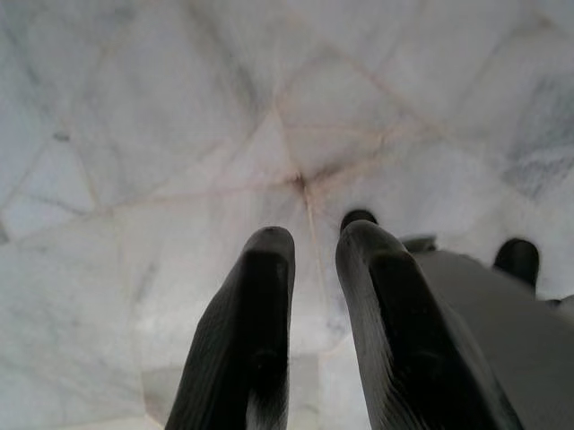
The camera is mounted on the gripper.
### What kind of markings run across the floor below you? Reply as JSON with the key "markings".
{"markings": "irregular branching veins"}

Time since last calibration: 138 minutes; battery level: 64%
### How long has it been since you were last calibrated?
138 minutes

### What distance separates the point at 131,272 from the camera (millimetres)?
691 mm

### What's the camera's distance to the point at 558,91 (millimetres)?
607 mm

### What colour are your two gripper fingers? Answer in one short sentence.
My gripper fingers are black.

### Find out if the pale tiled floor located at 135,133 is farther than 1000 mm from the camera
No

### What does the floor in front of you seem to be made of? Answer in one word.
Marble

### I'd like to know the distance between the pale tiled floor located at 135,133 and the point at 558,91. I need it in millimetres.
740 mm

